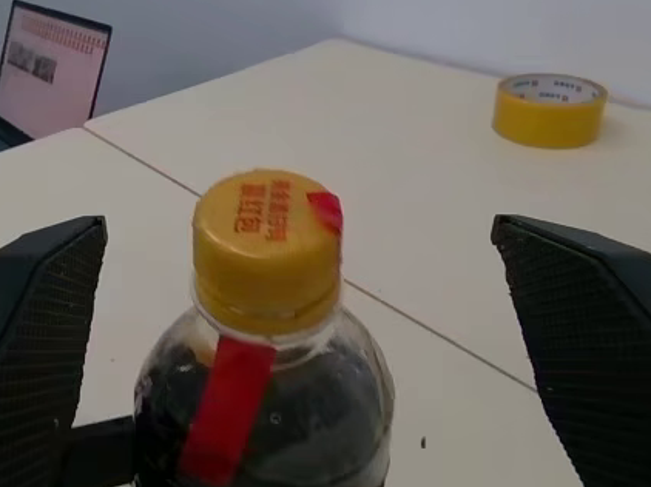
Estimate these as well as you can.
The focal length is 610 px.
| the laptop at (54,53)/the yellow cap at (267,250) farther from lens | the laptop |
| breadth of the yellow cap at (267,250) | 0.025 m |
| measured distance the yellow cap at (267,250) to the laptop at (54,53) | 0.896 m |
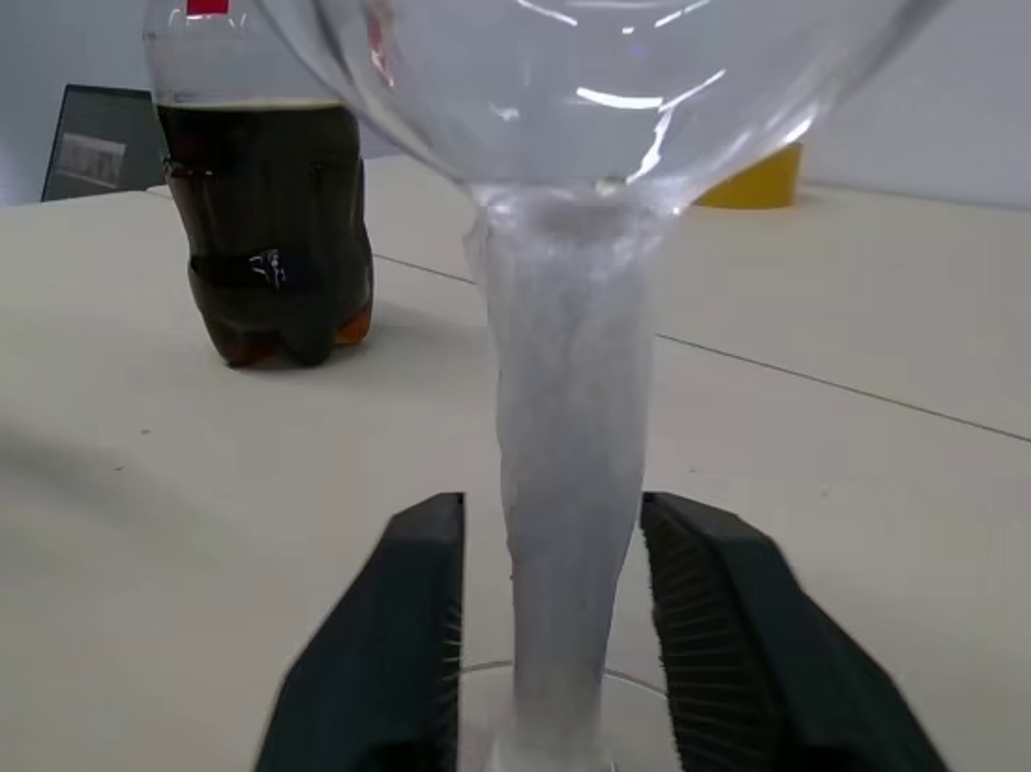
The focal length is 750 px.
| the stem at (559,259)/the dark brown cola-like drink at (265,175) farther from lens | the dark brown cola-like drink |
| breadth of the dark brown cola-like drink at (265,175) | 0.057 m |
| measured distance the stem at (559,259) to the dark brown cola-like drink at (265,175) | 0.188 m |
